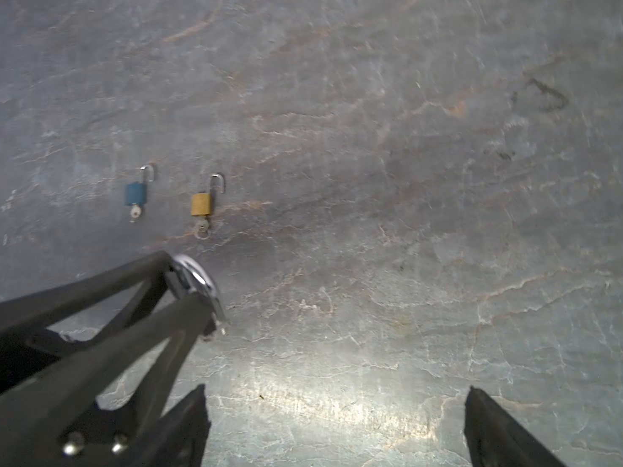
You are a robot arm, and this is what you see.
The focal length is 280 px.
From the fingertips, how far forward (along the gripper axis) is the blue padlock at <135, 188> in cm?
approximately 29.8 centimeters
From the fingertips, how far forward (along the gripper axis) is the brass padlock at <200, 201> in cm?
approximately 26.5 centimeters
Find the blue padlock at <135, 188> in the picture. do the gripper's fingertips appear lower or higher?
lower
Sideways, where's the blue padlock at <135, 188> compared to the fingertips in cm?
25.5 centimeters left
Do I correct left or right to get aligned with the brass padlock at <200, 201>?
left
